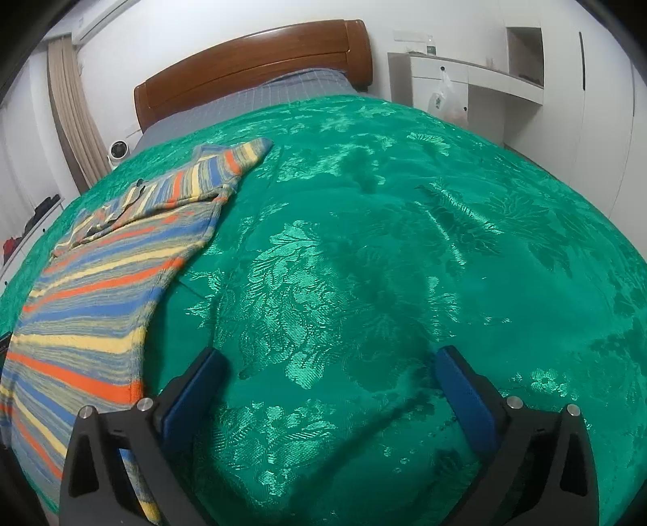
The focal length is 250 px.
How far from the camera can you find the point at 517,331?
0.268ft

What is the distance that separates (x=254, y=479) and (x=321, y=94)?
1.304 meters

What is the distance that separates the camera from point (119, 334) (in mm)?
100

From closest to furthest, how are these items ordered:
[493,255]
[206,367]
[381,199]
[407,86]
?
1. [206,367]
2. [493,255]
3. [381,199]
4. [407,86]

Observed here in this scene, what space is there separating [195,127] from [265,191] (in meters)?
1.238

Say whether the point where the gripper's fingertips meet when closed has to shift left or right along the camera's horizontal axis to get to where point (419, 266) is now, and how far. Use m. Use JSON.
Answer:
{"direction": "right", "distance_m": 0.045}

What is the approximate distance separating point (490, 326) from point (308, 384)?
7.8cm

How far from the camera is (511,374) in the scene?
71mm

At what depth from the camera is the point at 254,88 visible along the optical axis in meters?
1.156

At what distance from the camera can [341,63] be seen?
1.163m

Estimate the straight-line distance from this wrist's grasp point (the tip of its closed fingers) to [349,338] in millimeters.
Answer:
37

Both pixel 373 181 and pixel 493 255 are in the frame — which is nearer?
pixel 493 255

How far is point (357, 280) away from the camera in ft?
0.380

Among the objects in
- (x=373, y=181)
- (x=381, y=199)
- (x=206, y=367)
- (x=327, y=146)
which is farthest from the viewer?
(x=327, y=146)

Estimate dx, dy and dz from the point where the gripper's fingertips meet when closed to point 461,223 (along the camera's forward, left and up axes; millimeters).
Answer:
(4, -81, 69)

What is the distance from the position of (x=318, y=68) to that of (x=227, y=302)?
1.658m

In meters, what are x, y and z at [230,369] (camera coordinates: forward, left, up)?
(0.092, 0.039, -0.038)

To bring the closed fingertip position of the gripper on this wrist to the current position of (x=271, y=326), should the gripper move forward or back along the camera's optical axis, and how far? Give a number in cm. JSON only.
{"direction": "back", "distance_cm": 2.6}

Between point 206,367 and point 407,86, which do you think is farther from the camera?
point 407,86

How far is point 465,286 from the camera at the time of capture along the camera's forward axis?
0.341 feet

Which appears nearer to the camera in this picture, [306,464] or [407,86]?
[306,464]

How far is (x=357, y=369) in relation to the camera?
0.280 feet

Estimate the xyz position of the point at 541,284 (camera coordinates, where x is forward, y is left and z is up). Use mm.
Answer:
(92, -108, -4)

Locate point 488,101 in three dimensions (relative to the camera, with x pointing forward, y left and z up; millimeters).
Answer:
(1369, -1364, 1482)

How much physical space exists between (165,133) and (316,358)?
163.7 cm

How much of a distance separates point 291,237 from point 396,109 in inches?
15.28

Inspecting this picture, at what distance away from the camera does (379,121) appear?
327mm
